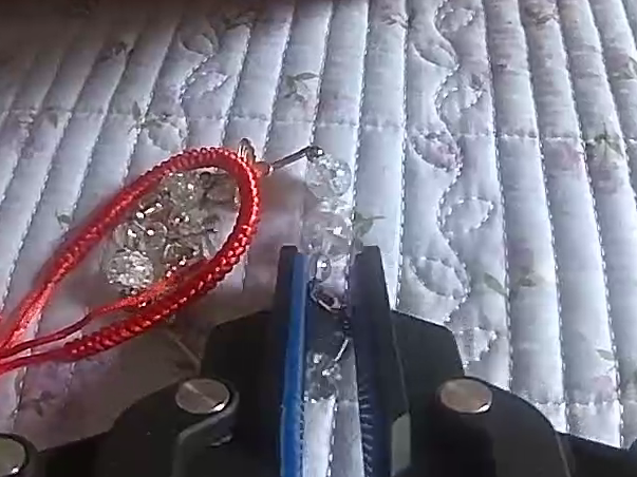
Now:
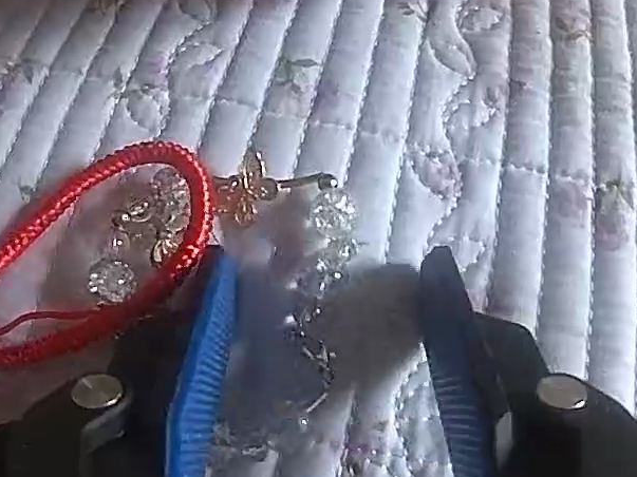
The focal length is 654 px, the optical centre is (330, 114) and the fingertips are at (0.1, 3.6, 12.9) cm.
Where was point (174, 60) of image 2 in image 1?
[186, 90]
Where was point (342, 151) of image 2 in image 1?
[349, 144]
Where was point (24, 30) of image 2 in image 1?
[42, 83]
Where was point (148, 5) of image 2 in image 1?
[155, 48]
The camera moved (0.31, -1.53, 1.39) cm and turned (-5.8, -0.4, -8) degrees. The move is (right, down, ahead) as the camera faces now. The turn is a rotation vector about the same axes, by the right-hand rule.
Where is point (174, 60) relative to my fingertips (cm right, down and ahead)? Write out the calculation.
Match in image 1: (186, 90)
Lens distortion: small
Without the rotation = (186, 90) rotated by (5.8, 0.4, 8) degrees = (199, 4)
Parallax in y = 4 - 60 = -56 px
Pixels from centre = 4 - 114 = -110 px
Depth = (focal length * move down - pixels from centre * move ahead) / parallax = (654 * (-1.53) - (-110) * 1.39) / (-56) = (-1000.62 - (-152.9)) / (-56) = -847.72 / (-56) = 15.1 cm
Right of the camera = (x - centre x) * depth / focal length = (174 - 330) * 15.1 / 654 = -3.6 cm
Down from the camera = (y - centre y) * depth / focal length = (60 - 114) * 15.1 / 654 = -1.2 cm
Offset = (right, down, depth) - fingertips = (-3.6, -1.2, 15.1) - (0.1, 3.6, 12.9) = (-3.7, -4.8, 2.2) cm
Between the fingers? no
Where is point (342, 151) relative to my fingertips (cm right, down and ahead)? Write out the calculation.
Match in image 1: (349, 144)
Lens distortion: small
Without the rotation = (349, 144) rotated by (5.8, 0.4, 8) degrees = (354, 81)
Parallax in y = 81 - 151 = -70 px
Pixels from centre = 81 - 114 = -33 px
Depth = (focal length * move down - pixels from centre * move ahead) / parallax = (654 * (-1.53) - (-33) * 1.39) / (-70) = (-1000.62 - (-45.87)) / (-70) = -954.75 / (-70) = 13.6 cm
Right of the camera = (x - centre x) * depth / focal length = (342 - 330) * 13.6 / 654 = 0.2 cm
Down from the camera = (y - centre y) * depth / focal length = (151 - 114) * 13.6 / 654 = 0.8 cm
Offset = (right, down, depth) - fingertips = (0.2, 0.8, 13.6) - (0.1, 3.6, 12.9) = (0.1, -2.8, 0.7) cm
Between the fingers? no
